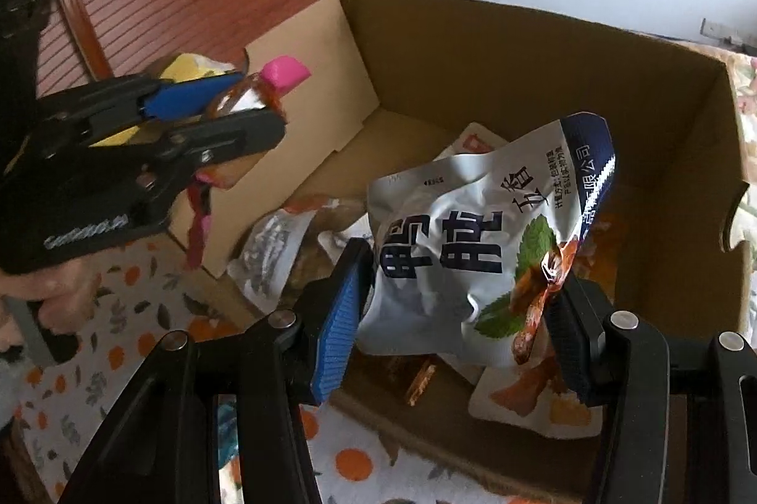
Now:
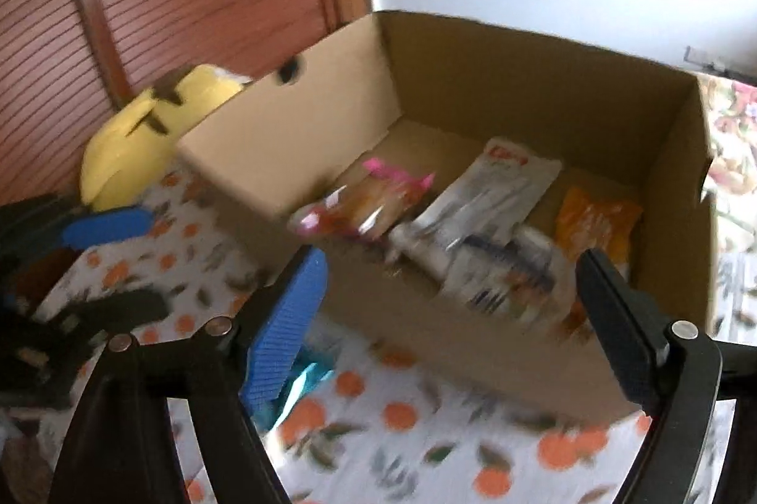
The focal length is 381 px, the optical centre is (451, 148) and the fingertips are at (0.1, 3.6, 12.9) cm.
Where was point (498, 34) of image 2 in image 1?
[479, 11]
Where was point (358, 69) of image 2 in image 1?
[322, 55]
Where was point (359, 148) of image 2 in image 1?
[327, 147]
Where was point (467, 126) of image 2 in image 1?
[451, 116]
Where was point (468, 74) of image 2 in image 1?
[447, 58]
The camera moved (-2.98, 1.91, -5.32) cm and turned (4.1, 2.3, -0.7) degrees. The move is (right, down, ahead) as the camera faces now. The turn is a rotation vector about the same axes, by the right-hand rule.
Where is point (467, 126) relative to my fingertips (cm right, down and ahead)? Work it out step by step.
Match in image 1: (451, 116)
Lens distortion: small
With the camera's turn undone = (451, 116) rotated by (-4.1, -2.3, 0.7) degrees = (436, 143)
Shift in x = 436 - 467 = -31 px
Pixels from centre = 436 - 451 = -15 px
Depth = (focal length · move right - pixels from centre · move ahead) / shift = (381 · (-2.98) - (-15) · (-5.32)) / (-31) = (-1135.38 - 79.8) / (-31) = -1215.18 / (-31) = 39.2 cm
Right of the camera = (x - centre x) · depth / focal length = (467 - 451) · 39.2 / 381 = 1.6 cm
Down from the camera = (y - centre y) · depth / focal length = (126 - 148) · 39.2 / 381 = -2.3 cm
From the fingertips = (right, down, depth) - fingertips = (1.6, -2.3, 39.2) - (0.1, 3.6, 12.9) = (1.5, -5.9, 26.3) cm
Is that point where the fingertips would close? no
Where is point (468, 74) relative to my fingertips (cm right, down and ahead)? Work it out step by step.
Match in image 1: (447, 58)
Lens distortion: small
With the camera's turn undone = (447, 58) rotated by (-4.1, -2.3, 0.7) degrees = (433, 86)
Shift in x = 433 - 468 = -35 px
Pixels from centre = 433 - 451 = -18 px
Depth = (focal length · move right - pixels from centre · move ahead) / shift = (381 · (-2.98) - (-18) · (-5.32)) / (-35) = (-1135.38 - 95.76) / (-35) = -1231.14 / (-35) = 35.2 cm
Right of the camera = (x - centre x) · depth / focal length = (468 - 451) · 35.2 / 381 = 1.6 cm
Down from the camera = (y - centre y) · depth / focal length = (74 - 148) · 35.2 / 381 = -6.8 cm
From the fingertips = (right, down, depth) - fingertips = (1.6, -6.8, 35.2) - (0.1, 3.6, 12.9) = (1.5, -10.4, 22.3) cm
Is that point where the fingertips would close? no
